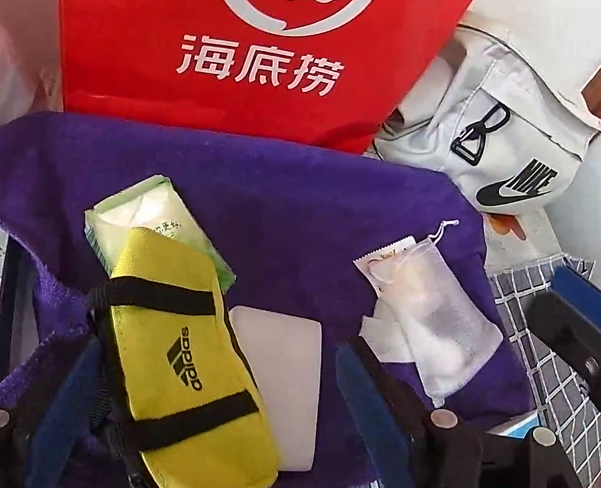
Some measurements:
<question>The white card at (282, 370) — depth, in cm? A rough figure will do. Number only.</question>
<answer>18</answer>
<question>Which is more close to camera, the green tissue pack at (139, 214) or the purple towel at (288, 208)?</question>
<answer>green tissue pack</answer>
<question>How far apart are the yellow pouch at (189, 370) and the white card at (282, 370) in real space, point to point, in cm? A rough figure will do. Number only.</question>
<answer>7</answer>
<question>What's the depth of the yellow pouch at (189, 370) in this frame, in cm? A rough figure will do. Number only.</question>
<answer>13</answer>
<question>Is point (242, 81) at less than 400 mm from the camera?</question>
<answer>yes</answer>
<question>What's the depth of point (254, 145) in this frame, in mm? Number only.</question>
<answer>243</answer>
